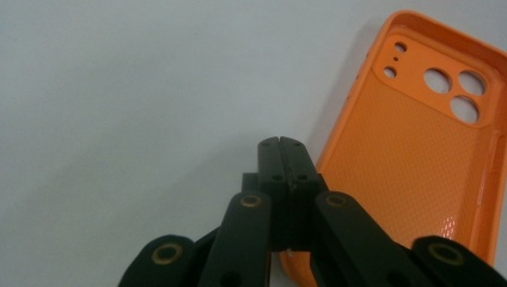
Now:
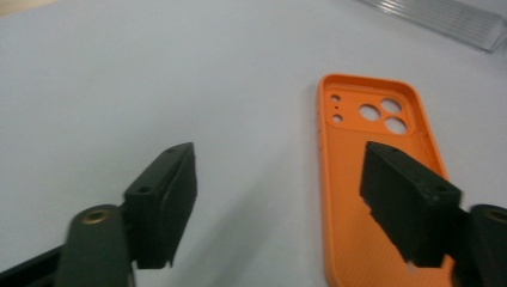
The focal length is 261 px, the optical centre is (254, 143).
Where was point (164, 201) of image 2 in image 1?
on the gripper
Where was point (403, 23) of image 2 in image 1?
out of view
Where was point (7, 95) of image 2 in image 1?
out of view
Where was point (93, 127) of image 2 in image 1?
[34, 88]
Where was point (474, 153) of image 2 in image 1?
out of view
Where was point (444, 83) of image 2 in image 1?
out of view
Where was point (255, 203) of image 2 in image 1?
hidden
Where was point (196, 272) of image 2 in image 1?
out of view
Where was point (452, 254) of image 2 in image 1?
on the gripper
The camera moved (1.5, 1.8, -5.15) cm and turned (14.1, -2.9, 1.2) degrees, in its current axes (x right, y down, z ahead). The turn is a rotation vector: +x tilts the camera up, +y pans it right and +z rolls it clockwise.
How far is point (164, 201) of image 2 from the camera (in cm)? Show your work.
In image 1: it moves with the camera, so can't triangulate
Depth by eye ~ 6.8 cm
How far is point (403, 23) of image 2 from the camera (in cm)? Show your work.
In image 1: out of view, so can't triangulate
Depth by eye ~ 28.6 cm
